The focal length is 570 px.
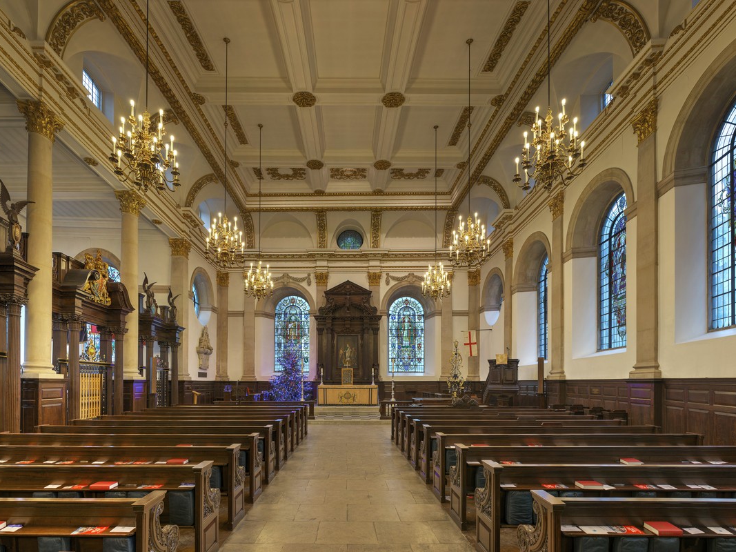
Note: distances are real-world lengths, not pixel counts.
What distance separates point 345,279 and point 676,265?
54.0 feet

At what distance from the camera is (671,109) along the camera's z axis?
9511 mm

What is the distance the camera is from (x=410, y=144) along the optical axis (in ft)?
61.8

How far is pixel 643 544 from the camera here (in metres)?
3.50

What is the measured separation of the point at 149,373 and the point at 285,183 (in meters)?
10.2

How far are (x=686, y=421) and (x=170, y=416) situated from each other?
332 inches

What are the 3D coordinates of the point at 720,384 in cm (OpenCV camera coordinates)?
(488, 151, 809)

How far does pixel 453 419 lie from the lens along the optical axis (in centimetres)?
923

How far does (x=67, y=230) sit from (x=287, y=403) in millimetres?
10817

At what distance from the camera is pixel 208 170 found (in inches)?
725

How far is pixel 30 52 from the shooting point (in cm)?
894

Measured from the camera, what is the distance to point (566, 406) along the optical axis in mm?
12635

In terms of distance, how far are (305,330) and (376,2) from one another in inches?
645

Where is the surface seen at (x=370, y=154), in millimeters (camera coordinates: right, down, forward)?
(64, -4145, 19620)

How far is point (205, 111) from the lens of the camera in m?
15.2

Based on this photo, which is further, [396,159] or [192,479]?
[396,159]

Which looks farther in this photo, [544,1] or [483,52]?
[483,52]

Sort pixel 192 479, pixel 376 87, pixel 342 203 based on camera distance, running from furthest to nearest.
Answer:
pixel 342 203
pixel 376 87
pixel 192 479

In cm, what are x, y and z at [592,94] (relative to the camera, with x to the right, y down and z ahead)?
(523, -422, 1351)

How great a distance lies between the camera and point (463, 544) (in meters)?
5.25

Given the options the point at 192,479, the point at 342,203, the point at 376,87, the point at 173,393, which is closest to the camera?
the point at 192,479

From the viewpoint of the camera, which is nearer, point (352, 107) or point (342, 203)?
point (352, 107)

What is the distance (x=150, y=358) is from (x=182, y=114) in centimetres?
654
